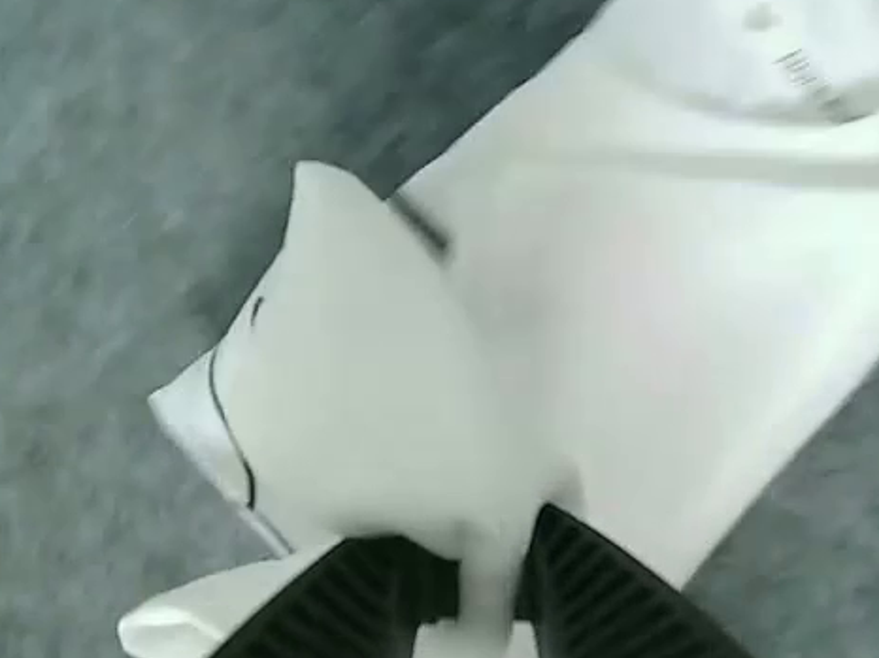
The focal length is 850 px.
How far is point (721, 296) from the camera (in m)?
0.205
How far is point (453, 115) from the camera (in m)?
0.217
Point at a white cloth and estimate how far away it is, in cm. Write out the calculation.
Position in the image: (712, 212)
Endpoints: (555, 59), (855, 387)
Span in pixels = √((855 - 555)² + (387 - 59)²) = 445 px
Physical span ≈ 10.8 cm
Depth = focal length × physical span / span in pixels = 850 × 10.8 / 445 = 20.6 cm
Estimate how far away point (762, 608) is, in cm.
22.7
